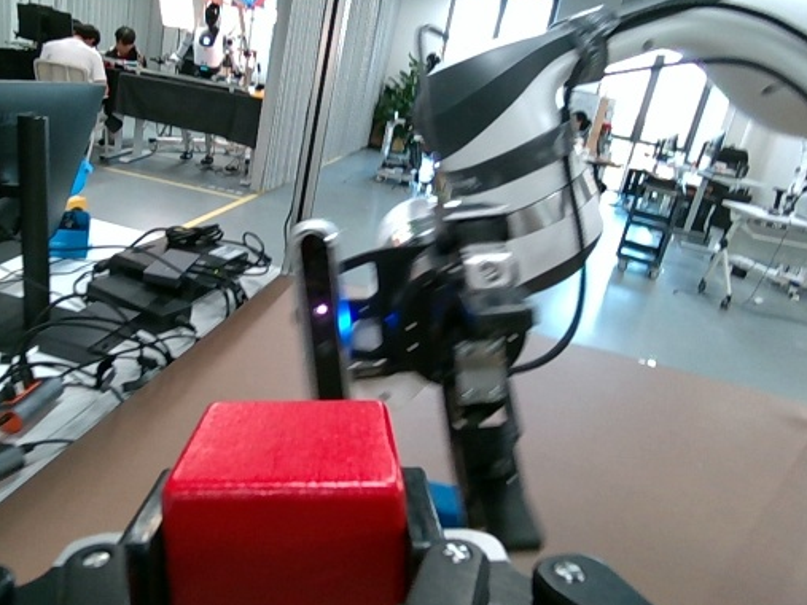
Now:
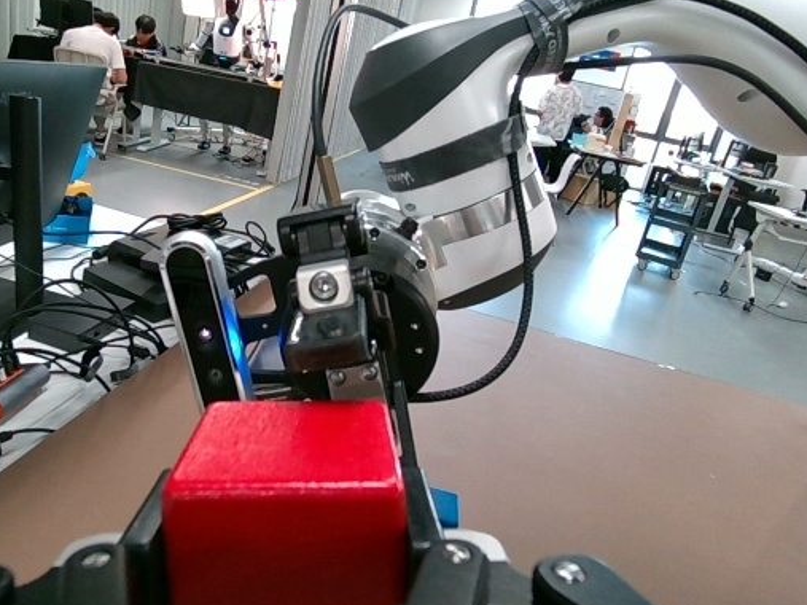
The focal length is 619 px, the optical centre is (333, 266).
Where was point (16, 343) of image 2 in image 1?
[30, 357]
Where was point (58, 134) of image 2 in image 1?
[61, 151]
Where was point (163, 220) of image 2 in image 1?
[161, 233]
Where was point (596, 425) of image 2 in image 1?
[589, 421]
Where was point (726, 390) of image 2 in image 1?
[710, 385]
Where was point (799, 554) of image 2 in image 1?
[784, 536]
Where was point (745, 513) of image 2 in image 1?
[732, 500]
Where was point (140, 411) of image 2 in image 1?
[154, 420]
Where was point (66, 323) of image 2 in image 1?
[75, 337]
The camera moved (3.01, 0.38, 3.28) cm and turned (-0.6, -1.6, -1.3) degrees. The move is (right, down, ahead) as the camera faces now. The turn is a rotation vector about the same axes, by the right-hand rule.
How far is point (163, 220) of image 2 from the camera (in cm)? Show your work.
In image 1: (161, 233)
Lens distortion: small
Corrected for the turn = (161, 233) rotated by (0.6, 1.6, 1.3) degrees = (180, 223)
Disparity in x = 180 - 163 = 17 px
Pixels from centre = 180 - 333 = -153 px
Depth = (focal length * move right - pixels from centre * move ahead) / disparity = (619 * 3.01 - (-153) * 3.28) / 17 = (1863.19 - (-501.84)) / 17 = 2365.03 / 17 = 139.1 cm
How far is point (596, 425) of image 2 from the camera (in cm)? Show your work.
In image 1: (589, 421)
Lens distortion: small
Corrected for the turn = (589, 421) rotated by (0.6, 1.6, 1.3) degrees = (605, 422)
Disparity in x = 605 - 596 = 9 px, too small to triangulate
Depth ~ 99.1 cm
